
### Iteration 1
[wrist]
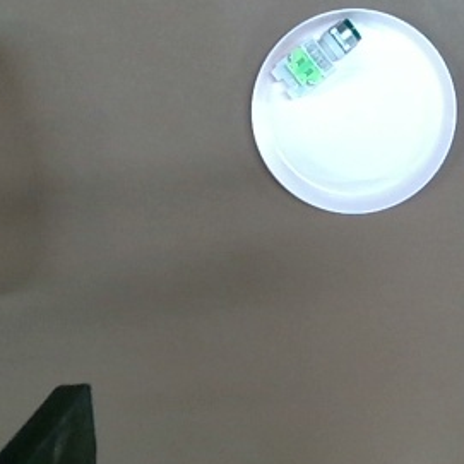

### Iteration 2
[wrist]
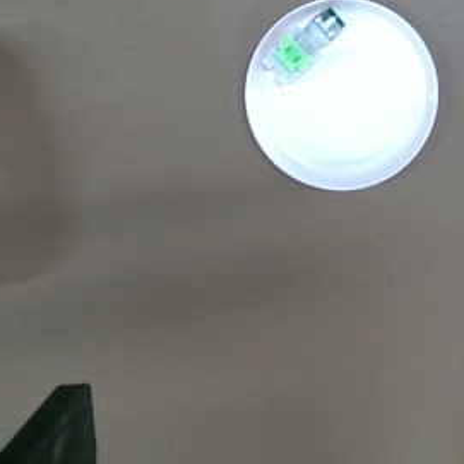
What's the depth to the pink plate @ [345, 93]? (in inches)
~25.7 in
